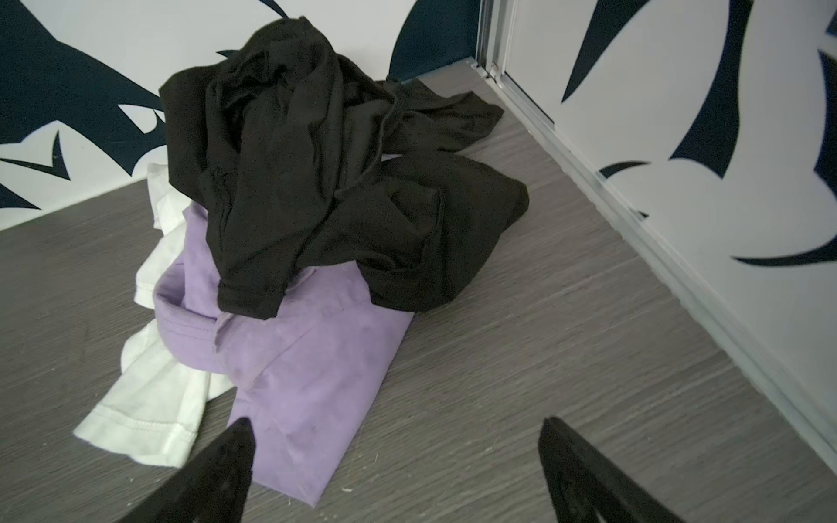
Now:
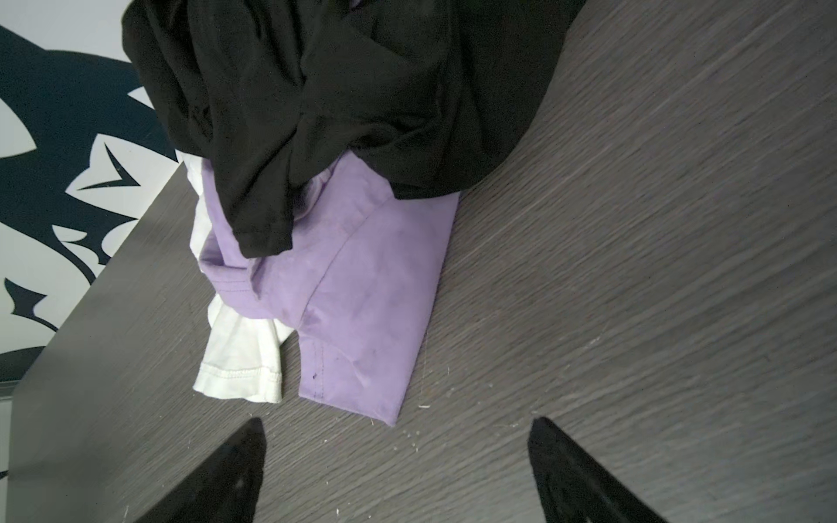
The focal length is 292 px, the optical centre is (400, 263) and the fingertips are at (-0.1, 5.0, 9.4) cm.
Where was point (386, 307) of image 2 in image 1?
[336, 388]
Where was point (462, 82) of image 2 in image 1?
[438, 247]
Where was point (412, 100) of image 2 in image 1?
[408, 248]
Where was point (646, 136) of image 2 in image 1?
[533, 316]
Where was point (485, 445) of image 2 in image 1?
out of view
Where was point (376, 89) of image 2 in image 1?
[386, 233]
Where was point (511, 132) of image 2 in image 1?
[460, 286]
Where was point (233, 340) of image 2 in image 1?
[154, 386]
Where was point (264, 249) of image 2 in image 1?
[252, 310]
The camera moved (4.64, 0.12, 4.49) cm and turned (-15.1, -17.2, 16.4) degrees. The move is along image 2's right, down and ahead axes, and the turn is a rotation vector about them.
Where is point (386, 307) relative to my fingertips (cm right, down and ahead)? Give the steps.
In image 1: (336, 388)
Lens distortion: small
Corrected for the turn = (336, 388) rotated by (15.1, 17.2, -16.4) degrees = (450, 304)
Shift in x = 450 - 386 = 64 px
Pixels from centre = 450 - 400 = 50 px
Depth = (focal length × move right - pixels from centre × move ahead) / shift = (292 × 4.64 - 50 × 4.49) / 64 = (1354.88 - 224.5) / 64 = 1130.38 / 64 = 17.7 cm
Right of the camera ≈ -0.8 cm
Down from the camera ≈ 2.5 cm
From the fingertips = (right, down, depth) - fingertips = (-0.8, 2.5, 17.7) - (-0.1, 5.0, 9.4) = (-0.7, -2.5, 8.3) cm
Would the fingertips close on that exact spot? no
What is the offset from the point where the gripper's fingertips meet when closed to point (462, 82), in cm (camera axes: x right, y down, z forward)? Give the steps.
In image 1: (438, 247)
Lens distortion: small
Corrected for the turn = (438, 247) rotated by (15.1, 17.2, -16.4) degrees = (519, 136)
Shift in x = 519 - 462 = 57 px
Pixels from centre = 519 - 400 = 119 px
Depth = (focal length × move right - pixels from centre × move ahead) / shift = (292 × 4.64 - 119 × 4.49) / 57 = (1354.88 - 534.31) / 57 = 820.57 / 57 = 14.4 cm
Right of the camera ≈ 3.1 cm
Down from the camera ≈ -8.4 cm
From the fingertips = (right, down, depth) - fingertips = (3.1, -8.4, 14.4) - (-0.1, 5.0, 9.4) = (3.2, -13.4, 5.0) cm
Would the fingertips close on that exact spot? no
